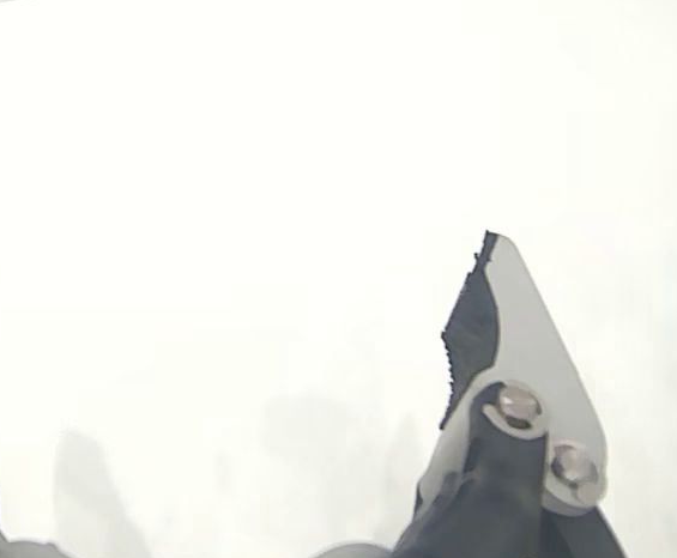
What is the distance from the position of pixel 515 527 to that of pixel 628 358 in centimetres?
19.4

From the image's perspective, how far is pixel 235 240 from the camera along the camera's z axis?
9.69 inches

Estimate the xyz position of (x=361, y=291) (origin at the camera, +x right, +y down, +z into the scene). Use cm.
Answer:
(0.9, 0.5, 24.4)

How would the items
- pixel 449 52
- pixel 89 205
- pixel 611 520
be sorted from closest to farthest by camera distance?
pixel 611 520
pixel 89 205
pixel 449 52

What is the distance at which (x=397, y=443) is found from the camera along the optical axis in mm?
221

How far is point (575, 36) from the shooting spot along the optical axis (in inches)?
12.99

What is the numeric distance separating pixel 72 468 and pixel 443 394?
5.44 inches

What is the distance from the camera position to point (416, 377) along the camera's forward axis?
232 millimetres

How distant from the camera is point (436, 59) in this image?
1.015 feet

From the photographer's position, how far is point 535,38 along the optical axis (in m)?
0.326

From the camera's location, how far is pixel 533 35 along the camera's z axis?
1.071ft

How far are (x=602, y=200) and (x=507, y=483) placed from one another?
0.231 m

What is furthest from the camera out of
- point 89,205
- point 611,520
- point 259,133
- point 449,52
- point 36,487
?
point 449,52

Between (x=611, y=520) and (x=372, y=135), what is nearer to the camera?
(x=611, y=520)

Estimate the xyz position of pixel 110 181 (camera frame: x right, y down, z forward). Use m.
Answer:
(-0.104, -0.044, 0.250)

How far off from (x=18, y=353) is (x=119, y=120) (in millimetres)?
125

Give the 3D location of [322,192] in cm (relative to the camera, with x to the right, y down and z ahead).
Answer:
(-0.7, -3.9, 26.3)

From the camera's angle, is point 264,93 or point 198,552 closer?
point 198,552

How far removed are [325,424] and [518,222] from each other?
0.124 m

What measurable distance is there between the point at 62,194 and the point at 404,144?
0.534 feet

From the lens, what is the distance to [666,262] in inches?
10.70

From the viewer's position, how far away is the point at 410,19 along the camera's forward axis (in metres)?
0.322

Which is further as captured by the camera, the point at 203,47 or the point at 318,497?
the point at 203,47
